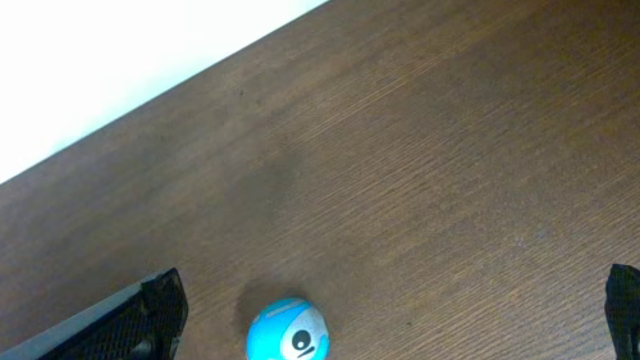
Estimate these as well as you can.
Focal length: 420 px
(1) Shift needed to aim at the blue ball, excluding any forward motion (m)? No need to be exact. Answer in JSON. Use signs: + is right and up.
Solution: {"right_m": -0.07, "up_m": -0.17}
(2) Along the approach vector, what's the offset from the TCP to the blue ball (m)? No need to be exact. Answer in JSON.
Solution: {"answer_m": 0.13}
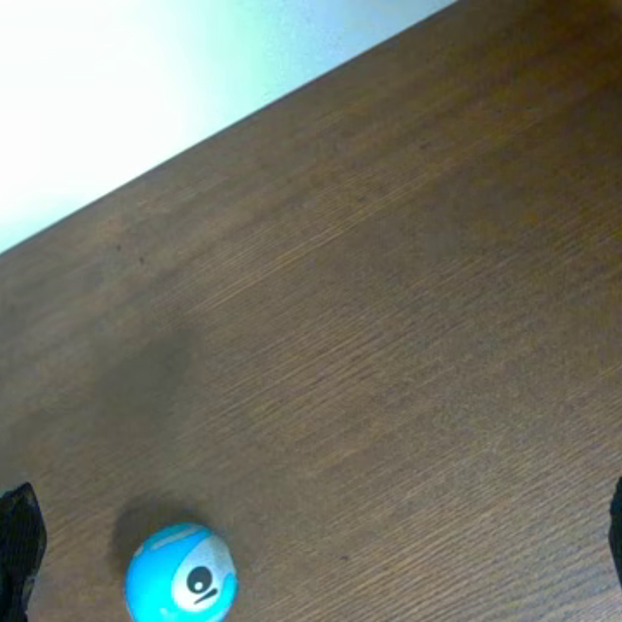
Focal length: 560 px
(3) Shift needed to aim at the blue ball, excluding any forward motion (m)? No need to be exact. Answer in JSON. Count right and up as positive.
Solution: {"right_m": -0.07, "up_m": -0.17}
(4) Along the approach vector, what's the offset from the TCP to the blue ball (m)? No need to be exact. Answer in JSON.
Solution: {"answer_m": 0.13}
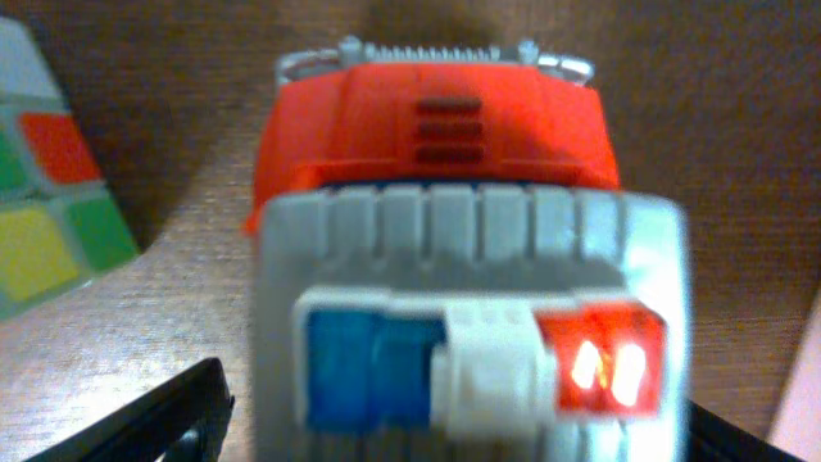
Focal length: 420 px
(5) Shift needed to aim at the toy vehicle at pixel <500, 265>, excluding any forward motion (m)? No need to be exact. Answer in JSON. Use signs: + is right and up.
Solution: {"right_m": 0.01, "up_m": 0.05}
